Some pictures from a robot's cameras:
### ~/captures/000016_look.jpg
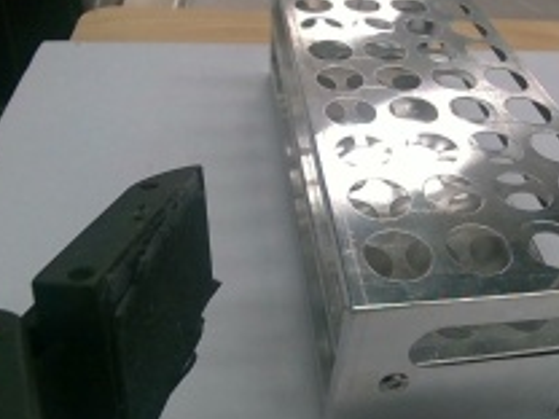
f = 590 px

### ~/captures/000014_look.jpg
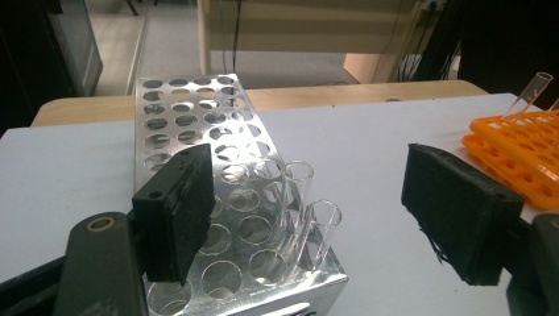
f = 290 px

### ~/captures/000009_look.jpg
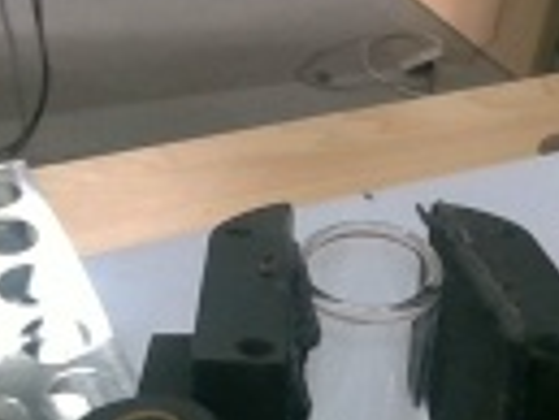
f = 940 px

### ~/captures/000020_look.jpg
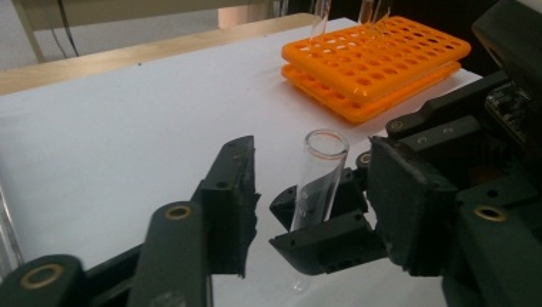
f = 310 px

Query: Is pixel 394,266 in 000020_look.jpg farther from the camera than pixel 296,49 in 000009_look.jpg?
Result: No.
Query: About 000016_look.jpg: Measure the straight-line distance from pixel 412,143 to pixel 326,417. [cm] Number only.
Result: 9.4
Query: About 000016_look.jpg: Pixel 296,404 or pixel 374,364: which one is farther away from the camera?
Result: pixel 296,404
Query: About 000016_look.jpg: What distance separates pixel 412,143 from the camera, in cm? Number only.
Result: 19.6
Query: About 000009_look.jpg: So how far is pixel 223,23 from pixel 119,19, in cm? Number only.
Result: 23.9
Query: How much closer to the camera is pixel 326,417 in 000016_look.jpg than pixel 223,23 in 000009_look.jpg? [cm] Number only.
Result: 201.1
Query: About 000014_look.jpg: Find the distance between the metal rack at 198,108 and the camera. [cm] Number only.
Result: 25.2
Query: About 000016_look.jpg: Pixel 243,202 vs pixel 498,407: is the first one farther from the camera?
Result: Yes.
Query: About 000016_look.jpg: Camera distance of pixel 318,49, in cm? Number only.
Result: 24.6
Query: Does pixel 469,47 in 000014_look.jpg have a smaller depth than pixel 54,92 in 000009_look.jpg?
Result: Yes.
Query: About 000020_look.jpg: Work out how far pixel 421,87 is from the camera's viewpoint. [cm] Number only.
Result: 36.9
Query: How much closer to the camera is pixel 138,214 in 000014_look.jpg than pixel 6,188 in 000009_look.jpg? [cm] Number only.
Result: 22.9
